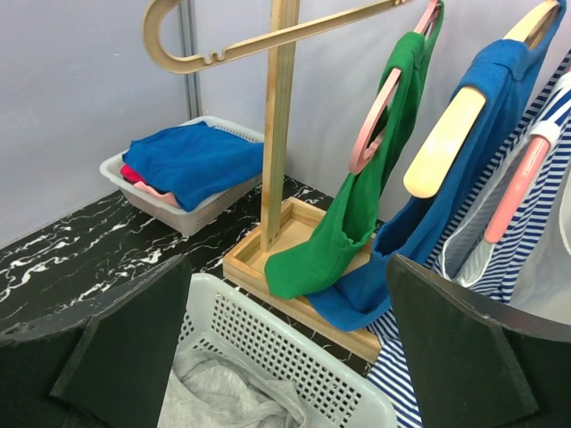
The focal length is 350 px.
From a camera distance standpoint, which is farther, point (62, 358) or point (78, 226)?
point (78, 226)

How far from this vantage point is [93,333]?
0.078 metres

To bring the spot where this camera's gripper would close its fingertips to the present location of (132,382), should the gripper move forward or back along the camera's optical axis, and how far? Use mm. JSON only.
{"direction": "back", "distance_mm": 53}

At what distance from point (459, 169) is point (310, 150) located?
57.2cm

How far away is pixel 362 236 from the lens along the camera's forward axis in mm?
380

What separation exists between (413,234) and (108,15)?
74.9cm

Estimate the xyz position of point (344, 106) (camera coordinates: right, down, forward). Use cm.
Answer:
(11.8, -23.6, 73.8)

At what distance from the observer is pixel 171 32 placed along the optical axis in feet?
2.757

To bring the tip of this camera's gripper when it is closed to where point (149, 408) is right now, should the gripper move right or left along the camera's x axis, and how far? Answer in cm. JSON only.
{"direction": "left", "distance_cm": 4.1}

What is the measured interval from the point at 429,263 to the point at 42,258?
68.7cm

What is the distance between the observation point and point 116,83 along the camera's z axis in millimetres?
785

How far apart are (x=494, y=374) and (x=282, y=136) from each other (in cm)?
53.1

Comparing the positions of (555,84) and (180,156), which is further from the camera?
(180,156)

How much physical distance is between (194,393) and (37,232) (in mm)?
528

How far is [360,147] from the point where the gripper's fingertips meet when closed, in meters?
0.153

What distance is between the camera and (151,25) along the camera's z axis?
0.254m

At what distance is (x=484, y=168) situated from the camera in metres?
0.320

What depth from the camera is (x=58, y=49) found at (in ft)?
2.172

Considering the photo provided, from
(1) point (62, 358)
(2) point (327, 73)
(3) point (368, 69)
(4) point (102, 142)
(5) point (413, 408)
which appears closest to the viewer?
(1) point (62, 358)

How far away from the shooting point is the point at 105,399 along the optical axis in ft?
0.272

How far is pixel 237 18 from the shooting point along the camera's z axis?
30.53 inches

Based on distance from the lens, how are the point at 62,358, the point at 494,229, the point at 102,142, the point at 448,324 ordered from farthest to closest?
the point at 102,142
the point at 494,229
the point at 448,324
the point at 62,358

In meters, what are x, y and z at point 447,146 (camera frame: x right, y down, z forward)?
(0.114, -0.051, 0.249)

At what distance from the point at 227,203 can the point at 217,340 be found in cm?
32.7

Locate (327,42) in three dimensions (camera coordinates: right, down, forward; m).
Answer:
(0.077, -0.346, 0.685)

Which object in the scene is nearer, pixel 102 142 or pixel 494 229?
pixel 494 229

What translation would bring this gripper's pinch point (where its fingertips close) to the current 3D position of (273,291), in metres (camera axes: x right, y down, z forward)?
(-0.024, 0.100, 0.421)
